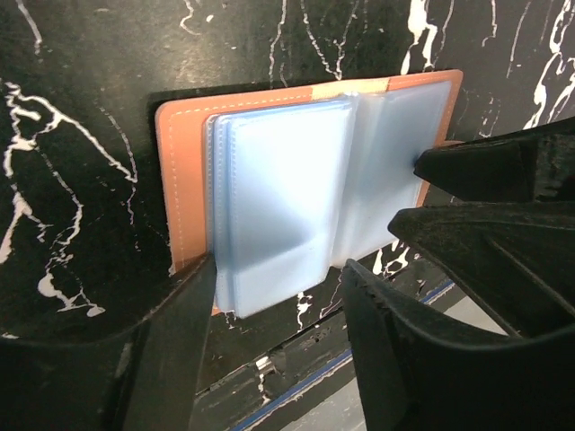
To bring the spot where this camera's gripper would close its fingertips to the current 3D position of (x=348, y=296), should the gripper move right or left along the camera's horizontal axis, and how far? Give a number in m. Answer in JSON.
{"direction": "right", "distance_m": 0.026}

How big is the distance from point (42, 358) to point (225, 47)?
99 millimetres

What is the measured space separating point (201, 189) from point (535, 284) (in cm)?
12.9

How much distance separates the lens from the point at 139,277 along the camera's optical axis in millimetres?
138

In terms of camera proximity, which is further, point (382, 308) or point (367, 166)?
point (367, 166)

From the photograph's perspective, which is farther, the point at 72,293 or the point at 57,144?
the point at 72,293

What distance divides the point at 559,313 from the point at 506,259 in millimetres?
28

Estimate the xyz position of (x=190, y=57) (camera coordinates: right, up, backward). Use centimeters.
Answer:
(-2.8, 4.9, -10.7)

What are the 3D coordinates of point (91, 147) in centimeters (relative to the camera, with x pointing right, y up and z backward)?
(-5.7, 2.1, -10.4)

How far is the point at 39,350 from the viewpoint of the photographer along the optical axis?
44mm

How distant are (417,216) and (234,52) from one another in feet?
0.306

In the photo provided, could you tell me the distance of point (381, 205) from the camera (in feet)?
0.627

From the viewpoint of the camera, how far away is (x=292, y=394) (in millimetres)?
276

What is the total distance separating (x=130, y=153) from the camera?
0.365 ft

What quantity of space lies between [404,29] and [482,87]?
0.280 feet

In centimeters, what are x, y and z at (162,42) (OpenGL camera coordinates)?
(-3.4, 5.0, -10.0)

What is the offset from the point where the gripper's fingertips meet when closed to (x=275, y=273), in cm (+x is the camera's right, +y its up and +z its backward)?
(-0.1, -0.6, -1.3)

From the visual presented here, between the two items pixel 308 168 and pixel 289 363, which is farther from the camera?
pixel 289 363

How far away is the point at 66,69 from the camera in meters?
0.091

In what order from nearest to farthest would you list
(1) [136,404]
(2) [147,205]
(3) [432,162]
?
(1) [136,404], (2) [147,205], (3) [432,162]

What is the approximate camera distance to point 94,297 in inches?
5.17

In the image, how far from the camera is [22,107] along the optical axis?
9.0cm

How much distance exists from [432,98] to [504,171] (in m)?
0.050

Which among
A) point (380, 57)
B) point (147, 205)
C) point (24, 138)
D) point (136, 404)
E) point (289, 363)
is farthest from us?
point (289, 363)

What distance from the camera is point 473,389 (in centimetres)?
5.1

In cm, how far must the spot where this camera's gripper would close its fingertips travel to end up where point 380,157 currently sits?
7.2

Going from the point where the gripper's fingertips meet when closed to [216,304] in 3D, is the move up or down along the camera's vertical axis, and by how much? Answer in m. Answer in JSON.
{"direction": "down", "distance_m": 0.021}
